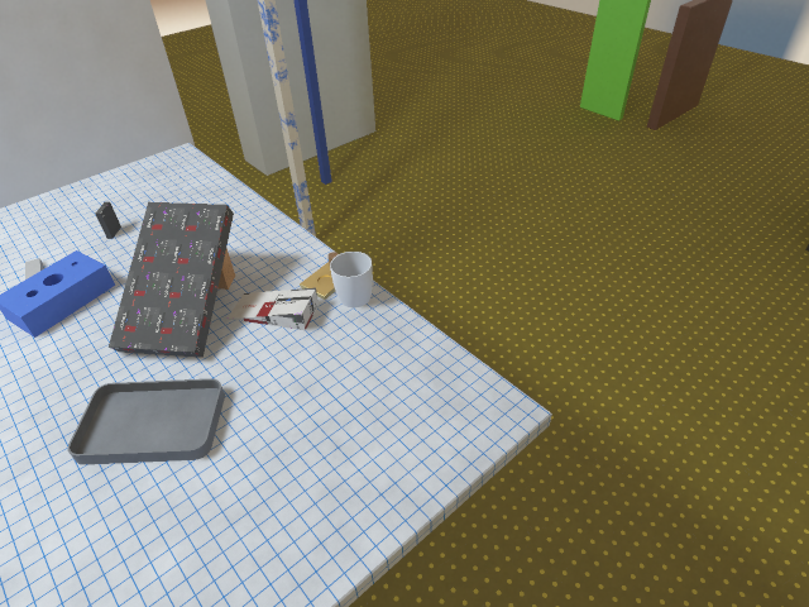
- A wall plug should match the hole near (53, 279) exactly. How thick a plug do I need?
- 3.1 cm
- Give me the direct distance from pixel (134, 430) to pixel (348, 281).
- 35.5 cm
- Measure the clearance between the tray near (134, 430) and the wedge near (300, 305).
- 13.2 cm
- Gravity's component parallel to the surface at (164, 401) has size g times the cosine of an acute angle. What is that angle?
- 90°
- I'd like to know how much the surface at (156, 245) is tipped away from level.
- 27°
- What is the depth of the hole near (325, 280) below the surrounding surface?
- 0.4 cm
